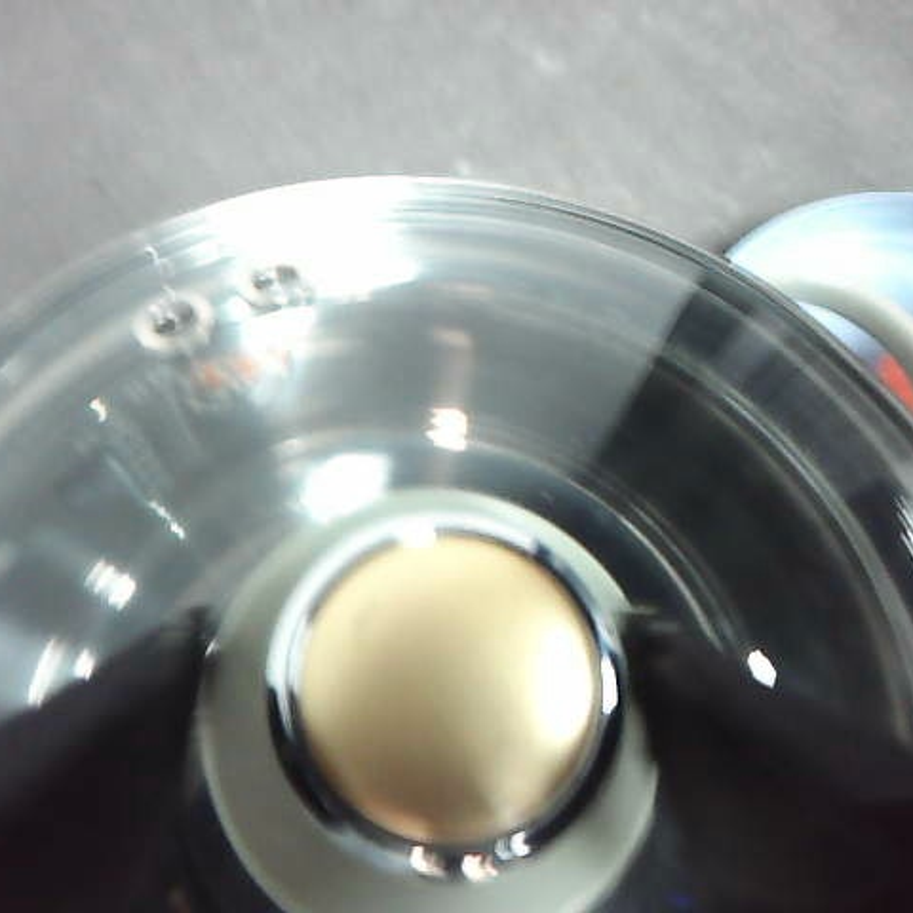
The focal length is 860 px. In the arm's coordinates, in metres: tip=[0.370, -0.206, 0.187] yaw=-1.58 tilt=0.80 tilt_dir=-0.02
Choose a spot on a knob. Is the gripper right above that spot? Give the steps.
Knob: pixel (451, 691)
Going straight down, the gripper lands at: (417, 632)
Gap right in the image ≈ 0.004 m
Gap up in the image ≈ -0.012 m
Image right, in the arm's axes = (cos(yaw), sin(yaw)) = (cos(-1.58), sin(-1.58)) = (-0.009, -1.000)
Image up, in the arm's axes = (-sin(yaw), cos(yaw)) = (1.000, -0.009)
Move = gap right × image right + gap up × image up = 0.004 × (-0.009, -1.000) + (-0.012) × (1.000, -0.009) = (-0.012, -0.004) m
New position = tip + move = (0.370, -0.206) + (-0.012, -0.004) = (0.358, -0.210) m
Distance to move = √((-0.012)² + (-0.004)²) = 0.013 m
Lined up (within 0.02 m)? 0.013 < 0.02, so yes
